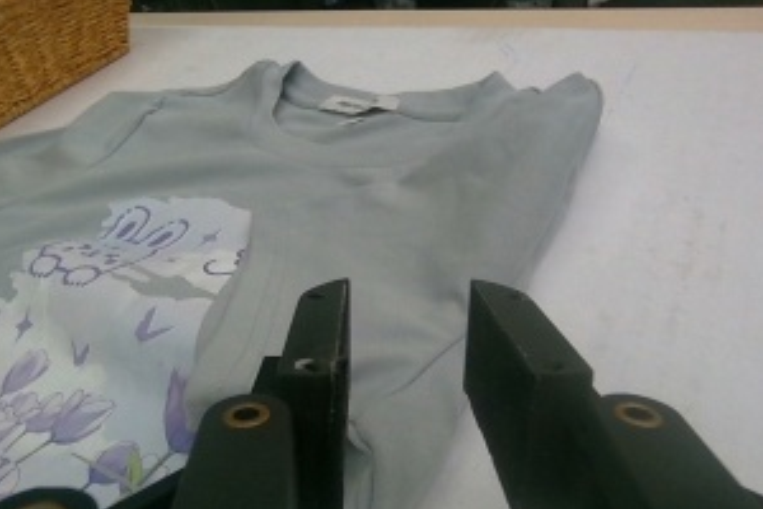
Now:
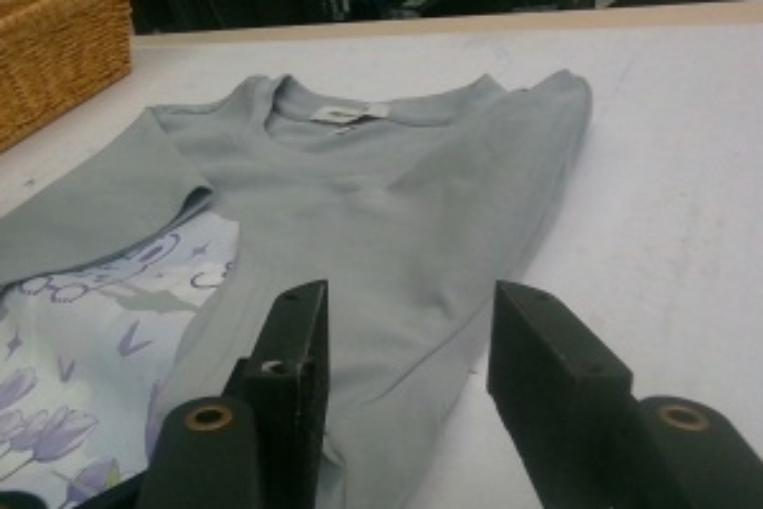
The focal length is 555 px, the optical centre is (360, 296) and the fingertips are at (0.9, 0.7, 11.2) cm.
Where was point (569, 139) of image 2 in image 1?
[581, 142]
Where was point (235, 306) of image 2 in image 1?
[252, 295]
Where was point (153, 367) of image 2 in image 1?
[172, 354]
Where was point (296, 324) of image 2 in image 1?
[323, 322]
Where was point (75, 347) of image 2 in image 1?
[89, 331]
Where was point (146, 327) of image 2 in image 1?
[163, 313]
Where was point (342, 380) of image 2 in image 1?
[364, 371]
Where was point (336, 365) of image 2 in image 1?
[358, 356]
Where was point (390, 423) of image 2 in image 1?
[413, 413]
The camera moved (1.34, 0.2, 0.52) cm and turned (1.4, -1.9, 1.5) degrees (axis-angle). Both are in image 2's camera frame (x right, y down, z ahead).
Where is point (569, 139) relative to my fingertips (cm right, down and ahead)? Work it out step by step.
In image 1: (581, 142)
Lens distortion: small
Corrected for the turn = (581, 142) rotated by (-1.4, 1.9, -1.5) degrees = (597, 149)
Disparity in x = 597 - 569 = 28 px
Pixels from centre = 597 - 360 = 237 px
Depth = (focal length * move right - pixels from centre * move ahead) / disparity = (555 * 1.34 - 237 * 0.52) / 28 = (743.7 - 123.24) / 28 = 620.46 / 28 = 22.2 cm
Right of the camera = (x - centre x) * depth / focal length = (569 - 360) * 22.2 / 555 = 8.4 cm
Down from the camera = (y - centre y) * depth / focal length = (139 - 296) * 22.2 / 555 = -6.3 cm
Offset = (right, down, depth) - fingertips = (8.4, -6.3, 22.2) - (0.9, 0.7, 11.2) = (7.5, -7.0, 11.0) cm
Would the fingertips close on that exact spot? no
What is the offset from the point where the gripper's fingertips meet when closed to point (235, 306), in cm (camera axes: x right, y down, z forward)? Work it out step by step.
In image 1: (252, 295)
Lens distortion: small
Corrected for the turn = (252, 295) rotated by (-1.4, 1.9, -1.5) degrees = (271, 311)
Disparity in x = 271 - 235 = 36 px
Pixels from centre = 271 - 360 = -89 px
Depth = (focal length * move right - pixels from centre * move ahead) / disparity = (555 * 1.34 - (-89) * 0.52) / 36 = (743.7 - (-46.28)) / 36 = 789.98 / 36 = 21.9 cm
Right of the camera = (x - centre x) * depth / focal length = (235 - 360) * 21.9 / 555 = -4.9 cm
Down from the camera = (y - centre y) * depth / focal length = (306 - 296) * 21.9 / 555 = 0.4 cm
Offset = (right, down, depth) - fingertips = (-4.9, 0.4, 21.9) - (0.9, 0.7, 11.2) = (-5.8, -0.3, 10.7) cm
Would the fingertips close on that exact spot? no
